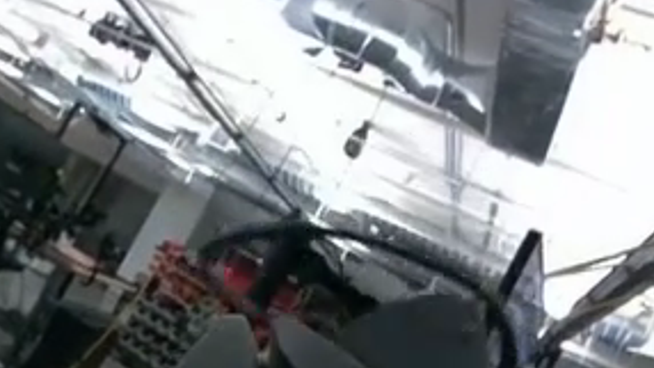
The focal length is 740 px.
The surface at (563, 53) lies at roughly 329 cm from the camera.
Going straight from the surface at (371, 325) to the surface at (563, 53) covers 314 cm.
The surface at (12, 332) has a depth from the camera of 462 cm.
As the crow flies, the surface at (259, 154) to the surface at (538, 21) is 253 cm.
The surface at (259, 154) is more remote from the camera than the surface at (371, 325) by 494 cm.
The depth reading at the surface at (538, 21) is 317 cm.
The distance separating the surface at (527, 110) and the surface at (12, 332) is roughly 340 cm.
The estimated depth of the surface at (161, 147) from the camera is 523 cm.
